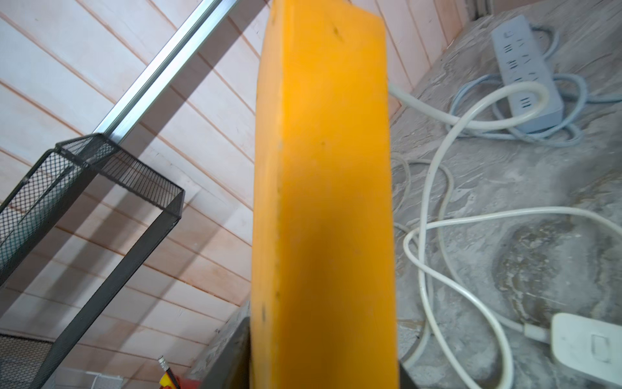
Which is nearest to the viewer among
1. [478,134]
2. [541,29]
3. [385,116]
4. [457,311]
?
[385,116]

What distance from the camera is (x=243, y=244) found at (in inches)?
18.34

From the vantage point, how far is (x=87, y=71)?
29.8 centimetres

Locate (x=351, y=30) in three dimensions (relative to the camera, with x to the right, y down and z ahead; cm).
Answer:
(1.3, -4.5, 6.2)

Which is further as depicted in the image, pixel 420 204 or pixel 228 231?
pixel 228 231

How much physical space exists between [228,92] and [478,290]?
447 millimetres

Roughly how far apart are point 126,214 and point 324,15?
42.5 cm

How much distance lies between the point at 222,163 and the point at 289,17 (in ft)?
1.242

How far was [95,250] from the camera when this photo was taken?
0.352 m

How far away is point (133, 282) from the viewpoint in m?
0.394

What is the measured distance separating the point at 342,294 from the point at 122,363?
58.5cm

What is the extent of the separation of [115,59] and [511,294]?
56.7cm

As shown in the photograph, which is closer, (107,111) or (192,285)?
(107,111)

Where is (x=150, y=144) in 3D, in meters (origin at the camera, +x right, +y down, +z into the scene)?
(-0.248, -0.082, 0.349)

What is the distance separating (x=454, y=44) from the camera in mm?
500

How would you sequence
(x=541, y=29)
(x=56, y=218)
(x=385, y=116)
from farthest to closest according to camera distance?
(x=541, y=29) > (x=56, y=218) > (x=385, y=116)

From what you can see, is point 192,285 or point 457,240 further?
point 192,285

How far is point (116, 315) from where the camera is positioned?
0.395 meters

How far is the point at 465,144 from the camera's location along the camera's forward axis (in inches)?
13.82

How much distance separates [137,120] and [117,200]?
0.412 feet

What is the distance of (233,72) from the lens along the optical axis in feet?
1.226

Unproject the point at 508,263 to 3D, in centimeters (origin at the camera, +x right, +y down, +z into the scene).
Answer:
(22.7, 6.7, 24.3)

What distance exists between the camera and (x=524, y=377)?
197 millimetres
